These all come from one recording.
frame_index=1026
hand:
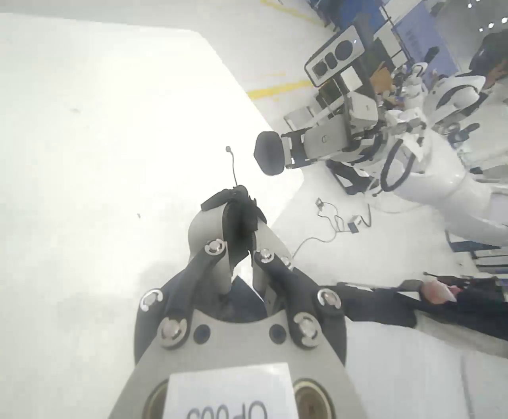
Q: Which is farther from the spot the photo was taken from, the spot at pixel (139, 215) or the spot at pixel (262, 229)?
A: The spot at pixel (139, 215).
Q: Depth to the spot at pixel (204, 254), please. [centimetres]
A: 8.8 centimeters.
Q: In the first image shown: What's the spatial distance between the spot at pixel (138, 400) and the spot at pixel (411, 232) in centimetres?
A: 403.6 centimeters.
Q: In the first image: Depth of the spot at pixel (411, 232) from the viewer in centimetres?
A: 293.3 centimeters.
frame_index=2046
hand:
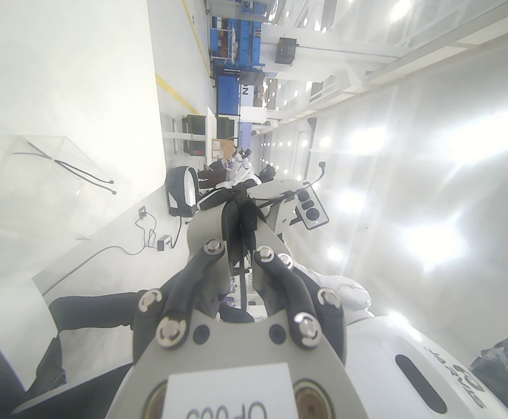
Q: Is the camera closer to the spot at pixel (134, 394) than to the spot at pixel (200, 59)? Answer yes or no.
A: Yes.
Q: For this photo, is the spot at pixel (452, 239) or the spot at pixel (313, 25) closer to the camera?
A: The spot at pixel (452, 239).
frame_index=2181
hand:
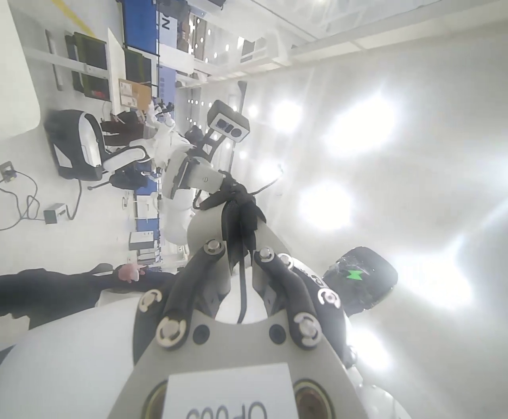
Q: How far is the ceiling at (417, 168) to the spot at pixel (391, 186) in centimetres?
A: 47.8 centimeters.
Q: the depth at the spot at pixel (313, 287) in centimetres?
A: 7.9 centimeters.
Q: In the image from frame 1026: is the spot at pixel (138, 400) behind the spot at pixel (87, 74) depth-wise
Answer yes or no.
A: No.
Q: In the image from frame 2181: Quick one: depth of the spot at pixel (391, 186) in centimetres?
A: 342.9 centimeters.
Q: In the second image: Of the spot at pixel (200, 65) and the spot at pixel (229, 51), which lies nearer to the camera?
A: The spot at pixel (200, 65).
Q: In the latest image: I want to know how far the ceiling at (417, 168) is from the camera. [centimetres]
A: 319.3 centimeters.
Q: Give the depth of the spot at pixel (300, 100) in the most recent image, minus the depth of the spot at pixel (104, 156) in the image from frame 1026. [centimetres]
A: 438.6 centimeters.
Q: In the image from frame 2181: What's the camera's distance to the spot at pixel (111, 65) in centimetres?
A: 136.4 centimeters.
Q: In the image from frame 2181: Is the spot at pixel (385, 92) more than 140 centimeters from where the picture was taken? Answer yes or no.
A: Yes.
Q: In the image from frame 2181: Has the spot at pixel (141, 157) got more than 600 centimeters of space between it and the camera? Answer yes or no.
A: No.
